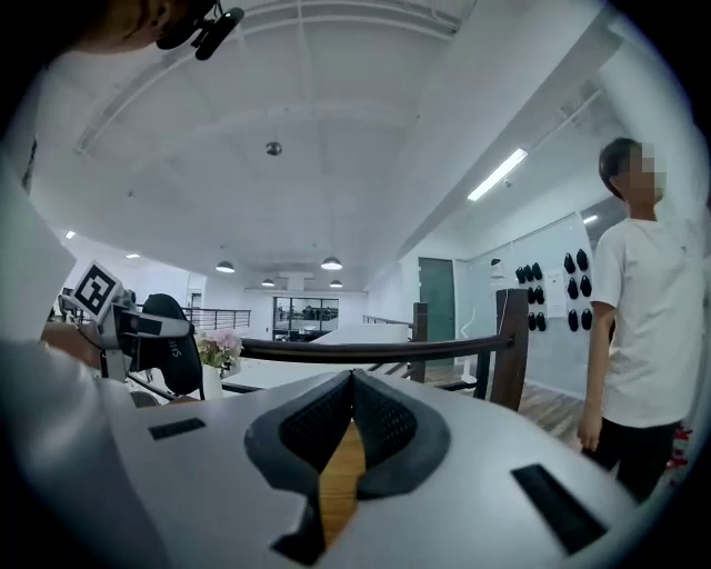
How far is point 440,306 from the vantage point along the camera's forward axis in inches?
127.16

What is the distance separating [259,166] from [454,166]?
9.283ft

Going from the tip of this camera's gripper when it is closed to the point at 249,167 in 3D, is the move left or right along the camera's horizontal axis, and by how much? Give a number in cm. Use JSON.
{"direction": "left", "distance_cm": 174.5}

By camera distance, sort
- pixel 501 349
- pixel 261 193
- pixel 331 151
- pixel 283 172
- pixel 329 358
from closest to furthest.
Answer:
pixel 329 358 → pixel 501 349 → pixel 331 151 → pixel 283 172 → pixel 261 193

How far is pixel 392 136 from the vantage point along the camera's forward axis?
1.83 meters

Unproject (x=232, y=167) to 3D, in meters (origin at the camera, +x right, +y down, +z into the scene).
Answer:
(-2.049, -2.024, 2.087)

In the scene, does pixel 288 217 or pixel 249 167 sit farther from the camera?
pixel 288 217

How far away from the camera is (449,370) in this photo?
2842 millimetres

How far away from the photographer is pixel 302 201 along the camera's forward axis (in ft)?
10.41

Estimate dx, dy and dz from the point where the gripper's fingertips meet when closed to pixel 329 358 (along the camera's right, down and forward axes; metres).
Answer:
(-0.094, 0.231, 0.532)

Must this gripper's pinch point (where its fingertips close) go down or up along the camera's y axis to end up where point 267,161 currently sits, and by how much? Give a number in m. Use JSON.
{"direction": "up", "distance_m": 2.074}

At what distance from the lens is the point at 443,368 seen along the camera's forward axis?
117.22 inches

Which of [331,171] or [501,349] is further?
[331,171]

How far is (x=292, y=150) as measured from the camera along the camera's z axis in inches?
79.60

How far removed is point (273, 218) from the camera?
3584mm

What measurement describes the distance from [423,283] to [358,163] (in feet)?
8.31

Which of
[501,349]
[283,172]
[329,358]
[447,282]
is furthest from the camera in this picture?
[447,282]

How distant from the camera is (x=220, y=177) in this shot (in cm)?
220.2

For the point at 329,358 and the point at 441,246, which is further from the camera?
the point at 441,246

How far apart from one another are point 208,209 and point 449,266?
18.385 feet

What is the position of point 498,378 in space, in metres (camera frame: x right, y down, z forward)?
(0.840, 0.532, 0.731)

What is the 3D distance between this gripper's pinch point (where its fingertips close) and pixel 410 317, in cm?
319.6

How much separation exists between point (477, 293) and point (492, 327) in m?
0.77

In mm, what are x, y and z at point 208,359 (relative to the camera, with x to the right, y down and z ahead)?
(-534, 263, 469)

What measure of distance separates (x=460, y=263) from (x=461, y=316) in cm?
114.4

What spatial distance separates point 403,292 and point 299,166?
290.2cm

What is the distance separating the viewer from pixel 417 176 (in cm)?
173.5
